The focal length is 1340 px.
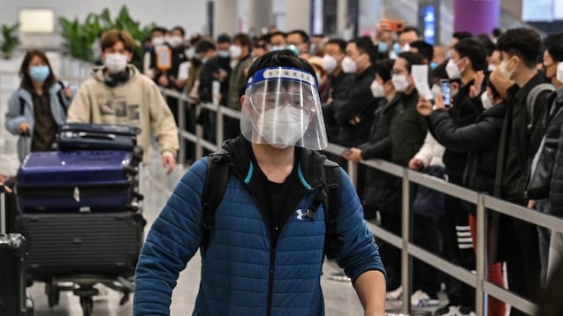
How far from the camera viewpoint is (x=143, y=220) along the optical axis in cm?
829

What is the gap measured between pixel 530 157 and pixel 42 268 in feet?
9.81

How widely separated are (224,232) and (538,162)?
12.1 ft

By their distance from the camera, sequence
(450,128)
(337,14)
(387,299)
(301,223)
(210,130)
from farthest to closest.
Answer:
(337,14)
(210,130)
(387,299)
(450,128)
(301,223)

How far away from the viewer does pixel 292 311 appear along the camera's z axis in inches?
141

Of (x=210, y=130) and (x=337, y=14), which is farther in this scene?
(x=337, y=14)

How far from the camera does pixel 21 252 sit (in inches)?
261

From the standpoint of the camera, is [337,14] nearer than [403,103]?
No

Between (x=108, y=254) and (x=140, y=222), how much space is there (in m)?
0.28

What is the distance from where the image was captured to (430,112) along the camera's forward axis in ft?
26.6

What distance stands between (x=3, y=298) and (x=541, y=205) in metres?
2.83

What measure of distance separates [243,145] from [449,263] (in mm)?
4122

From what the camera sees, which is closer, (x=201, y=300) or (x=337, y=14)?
(x=201, y=300)

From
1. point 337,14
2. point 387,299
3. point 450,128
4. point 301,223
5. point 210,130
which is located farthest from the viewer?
point 337,14

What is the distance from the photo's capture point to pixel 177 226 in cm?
357

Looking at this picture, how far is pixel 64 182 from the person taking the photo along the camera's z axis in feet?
26.4

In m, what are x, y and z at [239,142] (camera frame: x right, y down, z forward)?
(-0.11, -0.04, 3.66)

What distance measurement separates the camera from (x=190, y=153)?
18.3 metres

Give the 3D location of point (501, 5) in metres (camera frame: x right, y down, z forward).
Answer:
(8.25, -5.71, 50.04)

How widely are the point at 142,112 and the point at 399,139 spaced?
1862mm

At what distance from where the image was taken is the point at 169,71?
19.8 m

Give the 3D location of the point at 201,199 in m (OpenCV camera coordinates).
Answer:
(-0.21, 0.11, 3.56)

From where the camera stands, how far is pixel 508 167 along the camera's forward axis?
24.7ft
